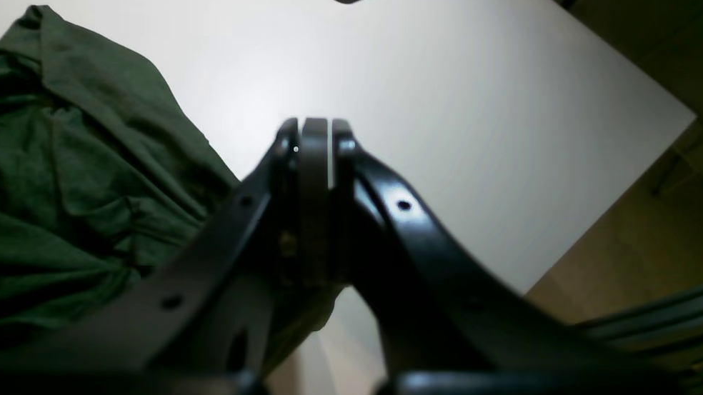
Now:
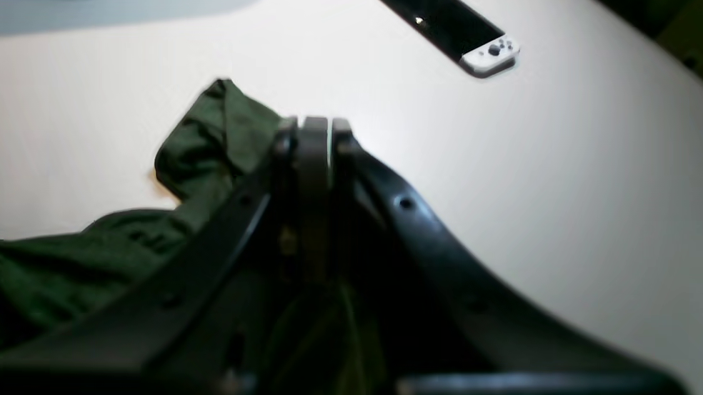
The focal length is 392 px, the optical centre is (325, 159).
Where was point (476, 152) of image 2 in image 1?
[335, 74]
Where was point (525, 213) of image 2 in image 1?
[379, 128]
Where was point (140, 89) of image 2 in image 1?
out of view
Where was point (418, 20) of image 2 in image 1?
out of view
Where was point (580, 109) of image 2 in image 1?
[439, 31]
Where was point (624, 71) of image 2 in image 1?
out of view
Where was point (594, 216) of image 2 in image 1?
[444, 127]
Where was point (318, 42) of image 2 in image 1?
out of view
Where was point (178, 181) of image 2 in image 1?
out of view
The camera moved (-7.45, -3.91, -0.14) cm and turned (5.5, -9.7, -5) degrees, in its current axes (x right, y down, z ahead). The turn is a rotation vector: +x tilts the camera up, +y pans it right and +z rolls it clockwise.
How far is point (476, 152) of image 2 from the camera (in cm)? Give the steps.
Match in image 1: (335, 74)
Lens distortion: small
With the camera's turn undone = (335, 74) rotated by (-5.5, 9.7, 5) degrees = (407, 116)
Shift in x = 407 − 476 = -69 px
Pixels from centre = 407 − 325 = 82 px
Depth = (focal length × move right − pixels from centre × move ahead) ÷ shift = (392 × (-7.45) − 82 × (-0.14)) ÷ (-69) = (-2920.4 − (-11.48)) ÷ (-69) = -2908.92 ÷ (-69) = 42.2 cm
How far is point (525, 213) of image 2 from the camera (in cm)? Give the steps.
Match in image 1: (379, 128)
Lens distortion: small
With the camera's turn undone = (379, 128) rotated by (-5.5, 9.7, 5) degrees = (450, 173)
Shift in x = 450 − 525 = -75 px
Pixels from centre = 450 − 325 = 125 px
Depth = (focal length × move right − pixels from centre × move ahead) ÷ shift = (392 × (-7.45) − 125 × (-0.14)) ÷ (-75) = (-2920.4 − (-17.5)) ÷ (-75) = -2902.9 ÷ (-75) = 38.7 cm
